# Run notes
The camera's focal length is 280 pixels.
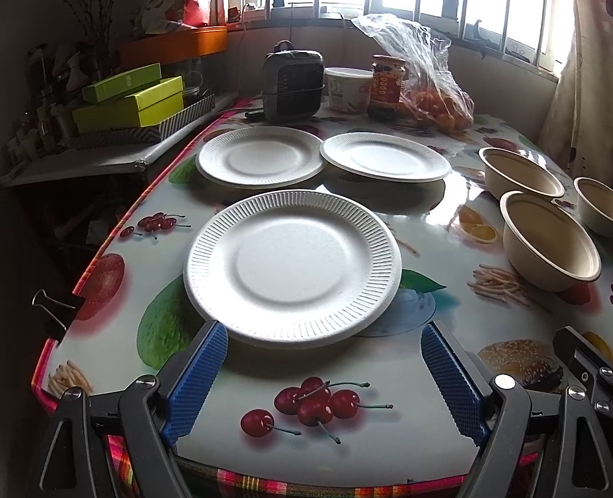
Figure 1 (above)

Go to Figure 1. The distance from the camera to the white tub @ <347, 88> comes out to 504 mm.
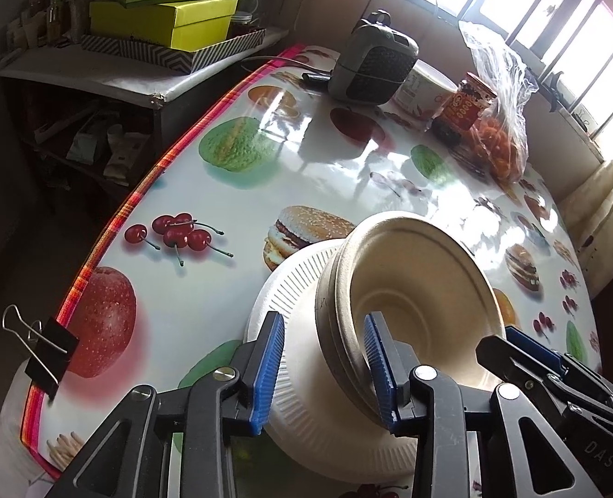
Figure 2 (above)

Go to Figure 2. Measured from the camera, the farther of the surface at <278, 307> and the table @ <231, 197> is the table @ <231, 197>.
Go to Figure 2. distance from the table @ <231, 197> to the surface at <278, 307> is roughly 112 mm
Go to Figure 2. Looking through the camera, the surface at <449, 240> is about 171 mm away.
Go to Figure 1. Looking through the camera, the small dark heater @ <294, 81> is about 429 mm away.
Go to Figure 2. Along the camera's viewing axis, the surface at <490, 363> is 122 mm out.
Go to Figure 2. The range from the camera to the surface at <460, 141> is 444 mm.
